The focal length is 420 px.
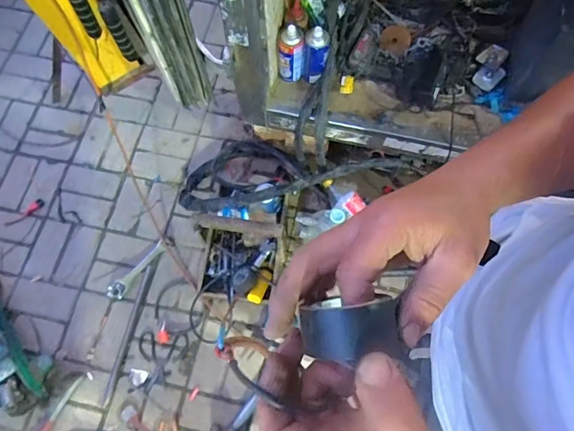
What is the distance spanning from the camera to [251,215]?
1283 millimetres

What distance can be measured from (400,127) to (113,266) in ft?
3.068

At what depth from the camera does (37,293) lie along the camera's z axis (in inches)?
50.14

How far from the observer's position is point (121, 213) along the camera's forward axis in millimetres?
1358

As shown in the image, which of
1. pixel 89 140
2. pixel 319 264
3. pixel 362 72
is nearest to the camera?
pixel 319 264

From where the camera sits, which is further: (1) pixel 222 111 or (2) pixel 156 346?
(1) pixel 222 111

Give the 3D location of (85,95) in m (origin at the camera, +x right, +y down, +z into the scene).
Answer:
(-0.696, -0.417, 1.459)

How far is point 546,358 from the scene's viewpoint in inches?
11.53

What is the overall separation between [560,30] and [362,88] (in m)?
0.467

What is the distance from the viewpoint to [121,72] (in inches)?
42.60

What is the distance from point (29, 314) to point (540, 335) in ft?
4.411

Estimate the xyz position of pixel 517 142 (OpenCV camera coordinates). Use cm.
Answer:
(16.0, -5.1, 28.8)

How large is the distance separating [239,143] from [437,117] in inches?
23.78

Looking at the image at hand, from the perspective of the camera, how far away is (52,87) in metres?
1.457

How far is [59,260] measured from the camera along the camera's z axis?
4.278 feet

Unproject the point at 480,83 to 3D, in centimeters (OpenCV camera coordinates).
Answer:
(52.7, -36.2, 113.0)

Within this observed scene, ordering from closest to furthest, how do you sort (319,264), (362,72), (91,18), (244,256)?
(319,264), (91,18), (362,72), (244,256)

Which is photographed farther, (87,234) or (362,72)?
(87,234)

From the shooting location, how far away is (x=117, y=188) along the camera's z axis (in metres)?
1.382

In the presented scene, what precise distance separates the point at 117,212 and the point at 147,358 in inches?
18.35

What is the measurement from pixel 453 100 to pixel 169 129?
0.919 metres

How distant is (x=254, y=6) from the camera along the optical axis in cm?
82.6

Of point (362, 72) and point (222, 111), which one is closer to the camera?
point (362, 72)
